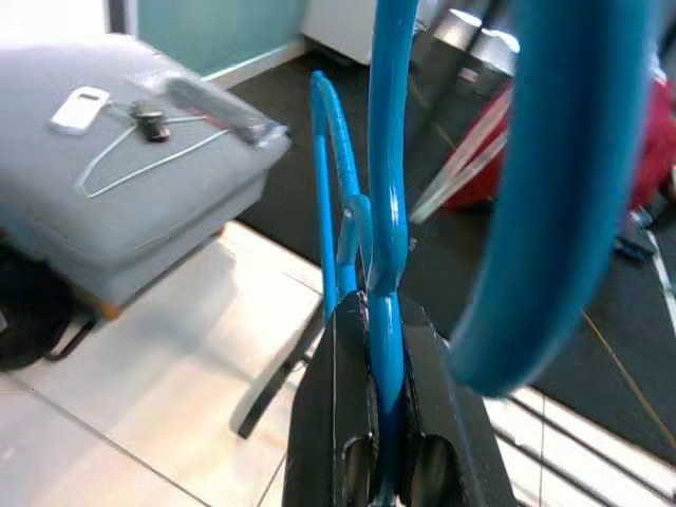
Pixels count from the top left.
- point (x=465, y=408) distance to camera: 6.8 centimeters
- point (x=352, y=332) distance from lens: 8.0 centimeters
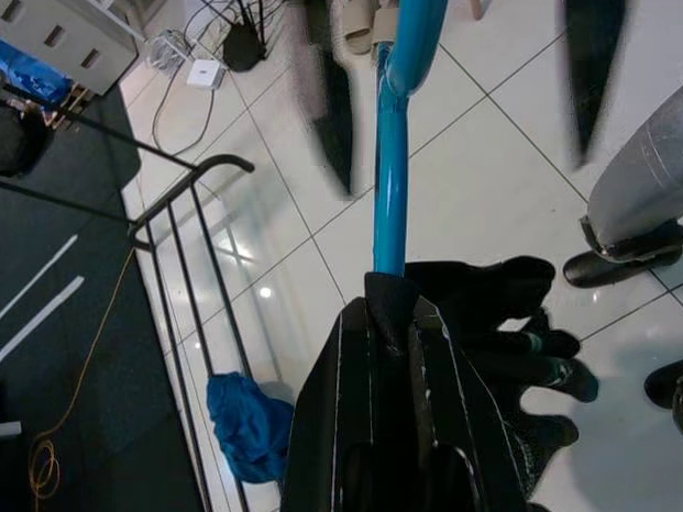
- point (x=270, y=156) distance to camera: 128.7 centimeters
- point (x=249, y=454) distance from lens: 97.9 centimeters
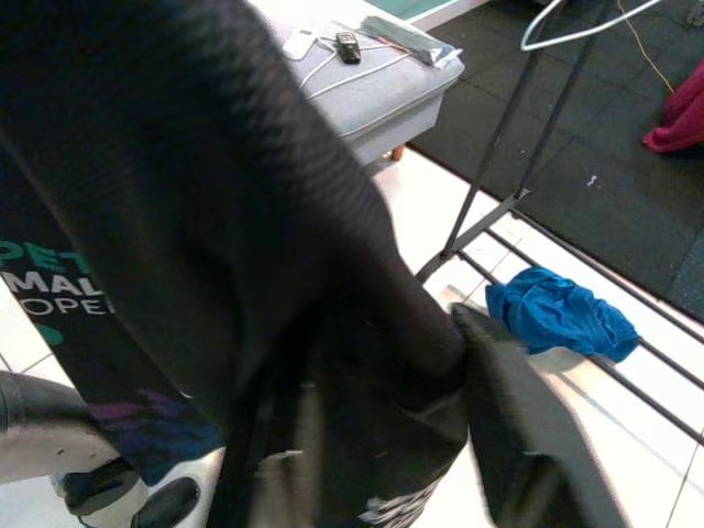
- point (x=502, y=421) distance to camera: 7.2 centimeters
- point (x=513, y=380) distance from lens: 7.7 centimeters
